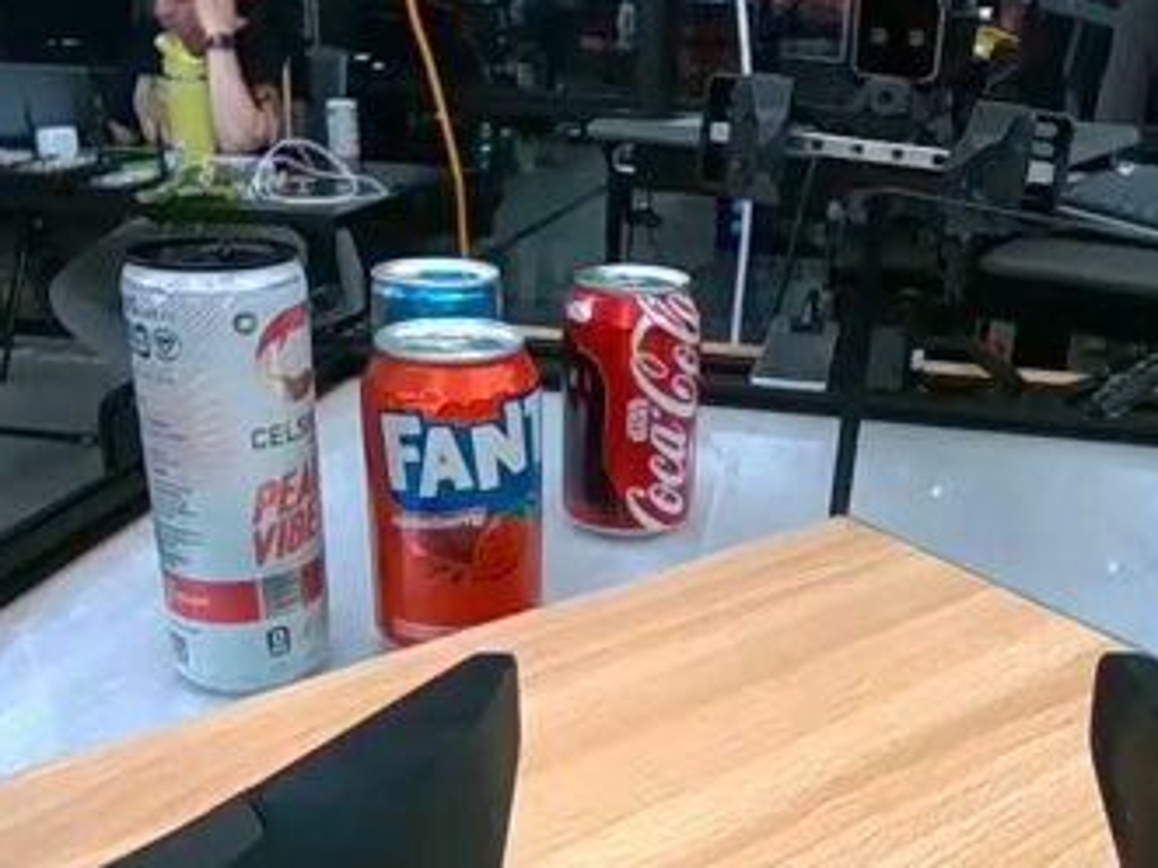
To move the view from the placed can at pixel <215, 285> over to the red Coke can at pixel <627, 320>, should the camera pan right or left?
right

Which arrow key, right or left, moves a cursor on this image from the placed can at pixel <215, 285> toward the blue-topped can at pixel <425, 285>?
right

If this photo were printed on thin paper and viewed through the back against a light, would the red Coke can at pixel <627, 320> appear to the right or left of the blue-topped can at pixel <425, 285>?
left

